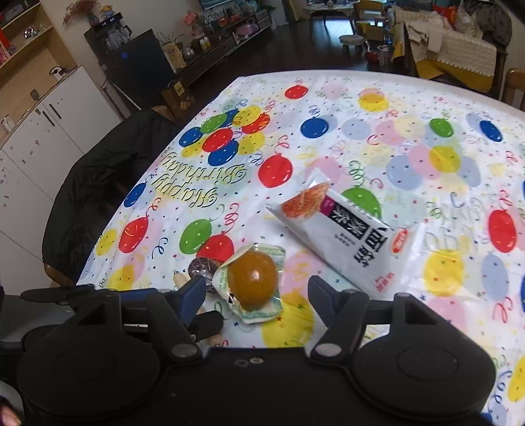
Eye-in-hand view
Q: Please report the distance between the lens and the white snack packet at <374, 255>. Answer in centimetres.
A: The camera is 15.9 cm from the white snack packet at <374, 255>.
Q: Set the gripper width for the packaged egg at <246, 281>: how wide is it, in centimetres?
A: Around 4.9 cm across.
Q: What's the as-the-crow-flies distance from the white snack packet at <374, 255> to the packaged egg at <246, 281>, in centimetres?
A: 9.3 cm
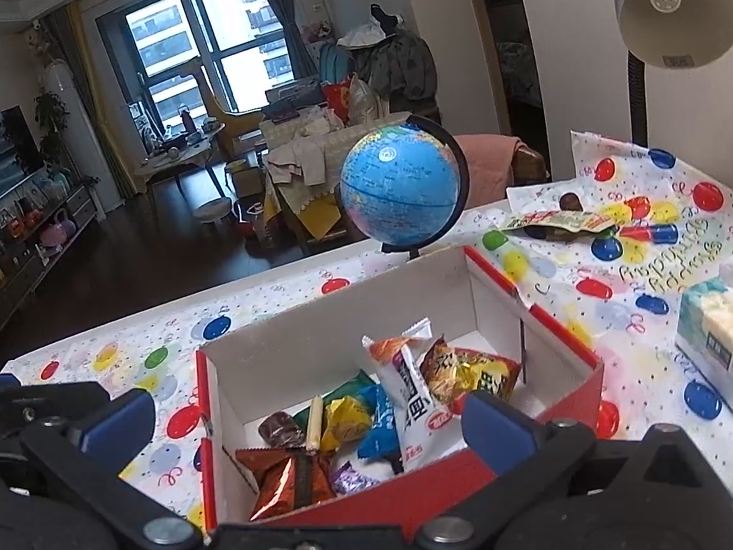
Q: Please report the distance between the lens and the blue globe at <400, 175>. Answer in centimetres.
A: The camera is 47.4 cm from the blue globe at <400, 175>.
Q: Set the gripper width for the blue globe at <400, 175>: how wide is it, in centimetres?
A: Around 13.2 cm across.
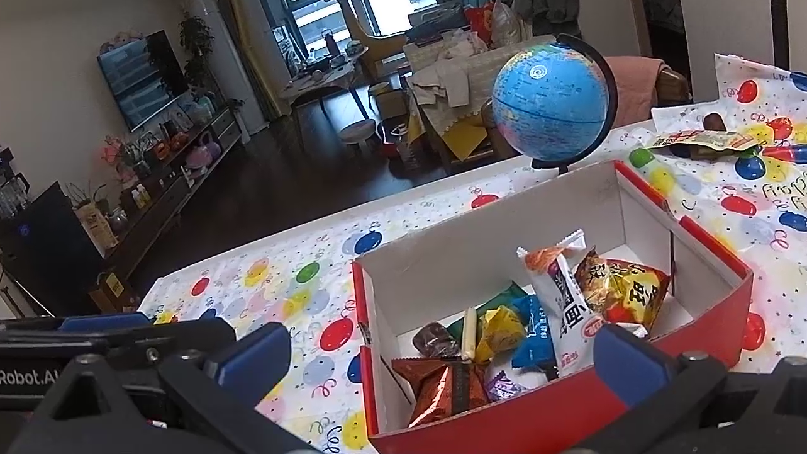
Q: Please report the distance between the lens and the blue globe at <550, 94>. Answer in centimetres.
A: The camera is 47.2 cm from the blue globe at <550, 94>.
